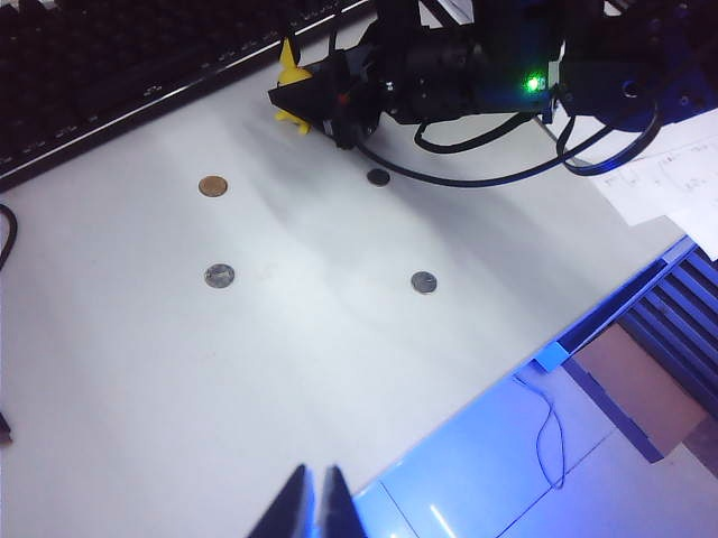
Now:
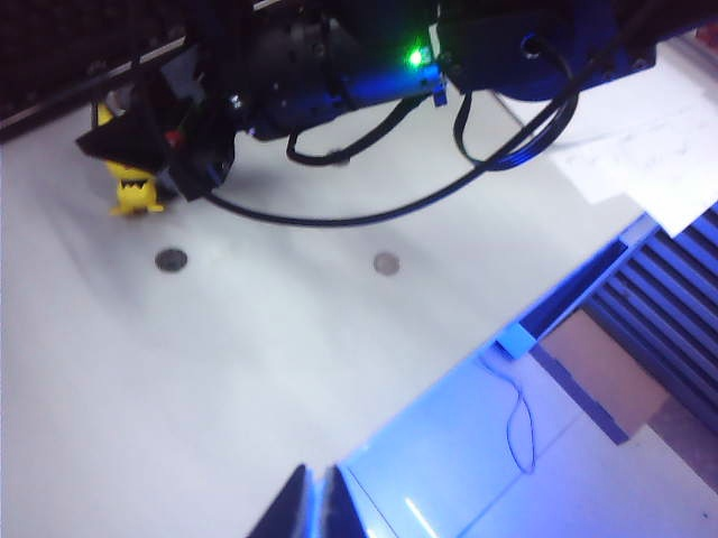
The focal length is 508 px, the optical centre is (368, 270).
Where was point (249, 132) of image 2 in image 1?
moved
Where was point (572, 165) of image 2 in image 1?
[612, 186]
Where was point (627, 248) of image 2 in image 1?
[667, 264]
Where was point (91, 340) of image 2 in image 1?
[147, 350]
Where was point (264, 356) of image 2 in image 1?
[306, 371]
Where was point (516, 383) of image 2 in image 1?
[548, 397]
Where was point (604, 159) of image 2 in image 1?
[644, 181]
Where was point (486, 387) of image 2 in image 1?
[516, 398]
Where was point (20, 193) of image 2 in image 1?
[84, 209]
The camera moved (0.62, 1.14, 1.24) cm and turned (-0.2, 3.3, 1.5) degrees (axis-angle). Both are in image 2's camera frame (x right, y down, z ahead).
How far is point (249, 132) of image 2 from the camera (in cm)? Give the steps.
In image 1: it moved, so can't triangulate
Depth by eye ≈ 27.6 cm
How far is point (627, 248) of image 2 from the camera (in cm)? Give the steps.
In image 1: (667, 264)
Lens distortion: small
With the camera's turn undone = (667, 264) rotated by (0.2, -3.3, -1.5) degrees = (629, 255)
Disparity in y = 255 − 248 = 7 px, too small to triangulate
Depth by eye ≈ 82.5 cm
